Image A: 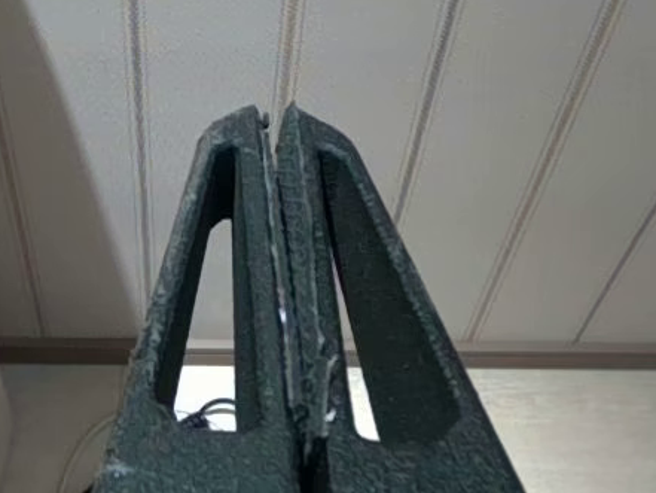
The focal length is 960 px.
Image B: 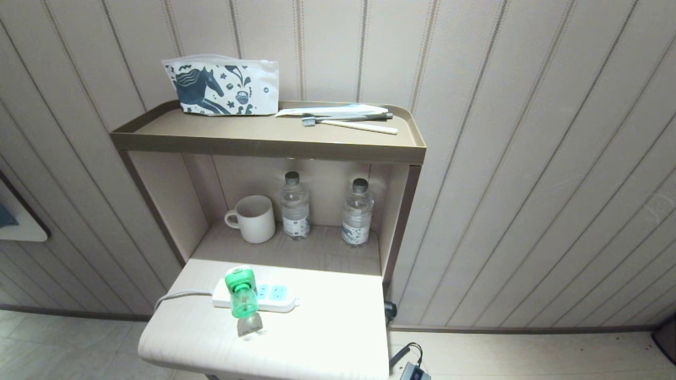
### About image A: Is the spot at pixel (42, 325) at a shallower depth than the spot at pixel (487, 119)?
Nope.

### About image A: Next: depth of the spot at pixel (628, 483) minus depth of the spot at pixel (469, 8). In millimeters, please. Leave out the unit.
408

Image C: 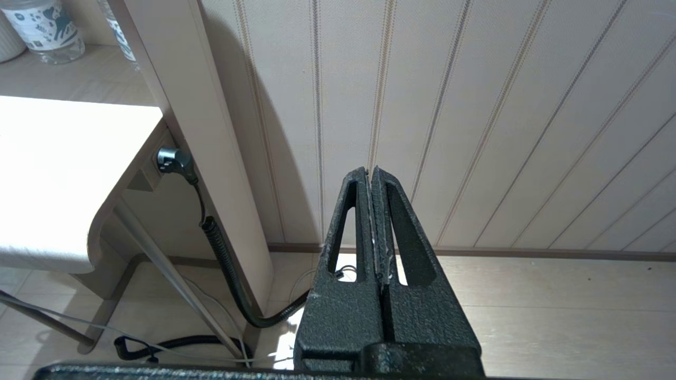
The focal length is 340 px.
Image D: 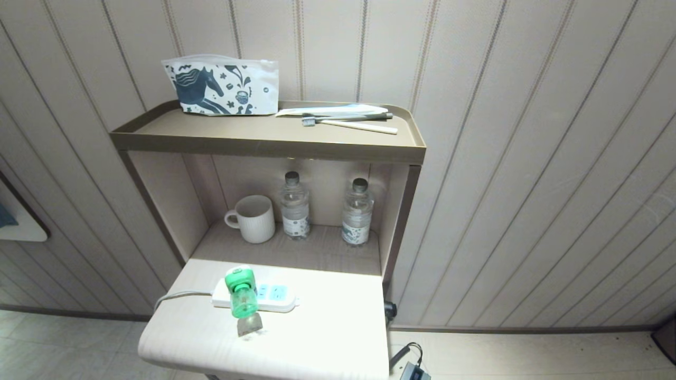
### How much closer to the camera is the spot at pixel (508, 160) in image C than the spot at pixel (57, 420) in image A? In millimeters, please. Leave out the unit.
379

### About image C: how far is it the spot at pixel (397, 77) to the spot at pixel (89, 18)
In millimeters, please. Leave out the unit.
514

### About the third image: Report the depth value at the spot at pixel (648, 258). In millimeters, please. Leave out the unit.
1008

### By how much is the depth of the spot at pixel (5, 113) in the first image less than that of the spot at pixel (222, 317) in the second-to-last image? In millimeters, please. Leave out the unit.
221

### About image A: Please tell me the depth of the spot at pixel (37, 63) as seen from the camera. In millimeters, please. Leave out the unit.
769

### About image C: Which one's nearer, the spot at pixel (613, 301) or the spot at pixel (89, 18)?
spot at pixel (89, 18)

